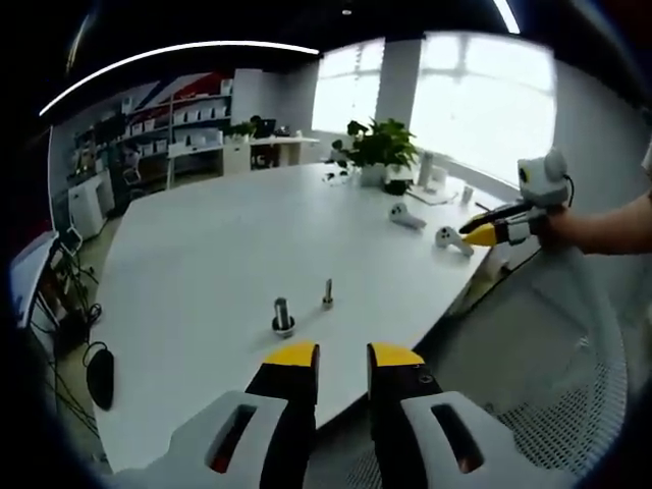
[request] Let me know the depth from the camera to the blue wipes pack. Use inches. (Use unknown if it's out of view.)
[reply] unknown
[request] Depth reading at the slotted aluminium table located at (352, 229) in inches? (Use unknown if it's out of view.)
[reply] unknown
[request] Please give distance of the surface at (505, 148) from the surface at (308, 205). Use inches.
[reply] 98.2 inches
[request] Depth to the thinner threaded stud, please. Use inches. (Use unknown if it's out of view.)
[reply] 14.2 inches
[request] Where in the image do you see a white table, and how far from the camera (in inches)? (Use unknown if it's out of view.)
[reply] (204, 254), 17.8 inches
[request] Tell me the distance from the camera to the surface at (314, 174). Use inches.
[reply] 45.4 inches
